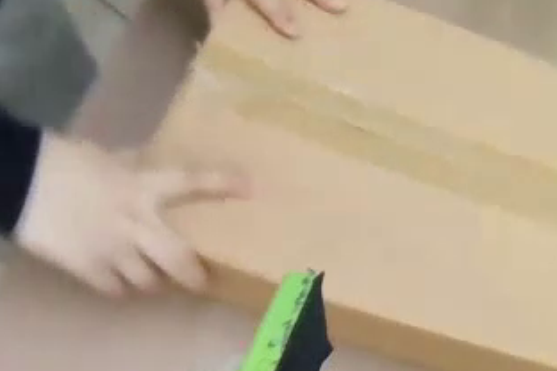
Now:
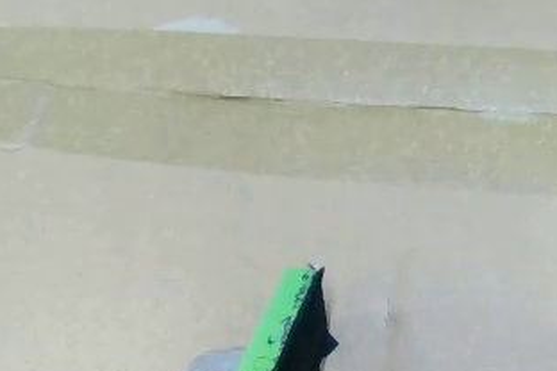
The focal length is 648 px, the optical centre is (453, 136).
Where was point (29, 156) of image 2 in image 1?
[266, 132]
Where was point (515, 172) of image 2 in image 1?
[472, 195]
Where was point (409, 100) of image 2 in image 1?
[439, 157]
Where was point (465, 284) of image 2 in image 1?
[448, 230]
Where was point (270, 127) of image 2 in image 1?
[383, 152]
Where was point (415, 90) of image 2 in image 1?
[442, 153]
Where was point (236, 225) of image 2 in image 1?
[367, 188]
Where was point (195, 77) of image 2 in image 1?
[351, 120]
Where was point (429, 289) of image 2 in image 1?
[435, 228]
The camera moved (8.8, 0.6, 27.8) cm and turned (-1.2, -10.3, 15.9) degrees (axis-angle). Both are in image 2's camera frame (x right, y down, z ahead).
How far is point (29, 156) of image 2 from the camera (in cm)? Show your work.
Same point in image 1: (266, 132)
Lens distortion: too large to triangulate
Estimated depth ≈ 17.7 cm
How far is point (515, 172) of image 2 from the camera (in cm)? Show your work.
Same point in image 1: (472, 195)
Lens distortion: small
Corrected for the turn = (472, 195) rotated by (1.2, 10.3, -15.9) degrees = (603, 159)
Shift in x = 603 − 515 = 88 px
Pixels from centre = 603 − 453 = 150 px
Depth = (focal length × move right − pixels from centre × move ahead) ÷ shift = (648 × 8.8 − 150 × 27.8) ÷ 88 = (5702.4 − 4170) ÷ 88 = 1532.4 ÷ 88 = 17.4 cm
